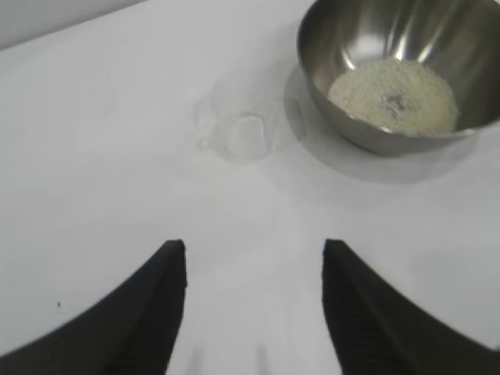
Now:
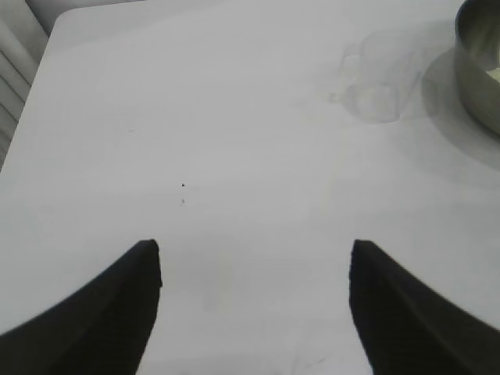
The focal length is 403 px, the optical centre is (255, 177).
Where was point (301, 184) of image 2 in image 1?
[192, 259]
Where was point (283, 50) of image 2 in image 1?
[131, 98]
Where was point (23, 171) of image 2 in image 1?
out of view
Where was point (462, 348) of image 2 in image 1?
on the gripper
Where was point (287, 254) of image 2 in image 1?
[197, 349]
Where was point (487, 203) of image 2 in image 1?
[372, 222]
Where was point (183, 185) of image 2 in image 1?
[58, 305]
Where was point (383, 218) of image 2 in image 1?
[283, 271]
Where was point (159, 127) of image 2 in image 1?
[9, 237]
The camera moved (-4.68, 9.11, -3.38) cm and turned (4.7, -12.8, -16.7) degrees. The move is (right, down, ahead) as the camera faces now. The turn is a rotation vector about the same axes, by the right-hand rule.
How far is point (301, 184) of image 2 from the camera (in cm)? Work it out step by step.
Same point in image 1: (192, 259)
Lens distortion: small
With the camera's turn undone = (192, 259) rotated by (-4.7, 12.8, 16.7) degrees = (255, 283)
Shift in y = 283 - 184 = 99 px
Pixels from centre = 283 - 177 = 106 px
Depth = (focal length * move down - pixels from centre * move ahead) / shift = (403 * 9.11 - 106 * (-3.38)) / 99 = (3671.33 - (-358.28)) / 99 = 4029.61 / 99 = 40.7 cm
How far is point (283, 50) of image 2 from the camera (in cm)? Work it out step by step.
Same point in image 1: (131, 98)
Lens distortion: small
With the camera's turn undone = (131, 98) rotated by (-4.7, 12.8, 16.7) degrees = (246, 116)
Shift in y = 116 - 50 = 66 px
Pixels from centre = 116 - 177 = -61 px
Depth = (focal length * move down - pixels from centre * move ahead) / shift = (403 * 9.11 - (-61) * (-3.38)) / 66 = (3671.33 - 206.18) / 66 = 3465.15 / 66 = 52.5 cm
